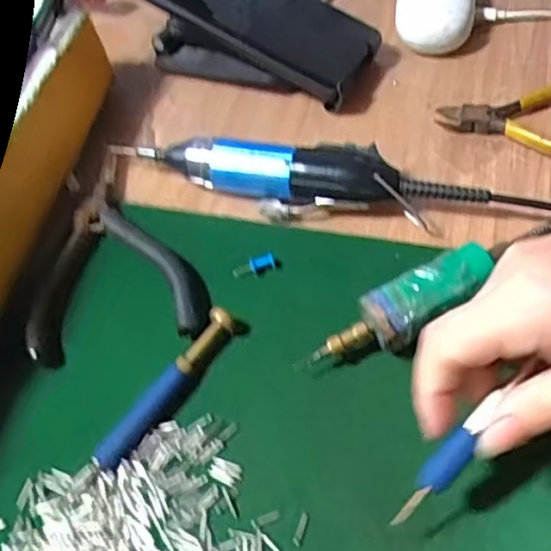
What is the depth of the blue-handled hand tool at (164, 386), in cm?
31.0
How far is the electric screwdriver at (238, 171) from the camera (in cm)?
38.9
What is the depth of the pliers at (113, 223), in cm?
37.0
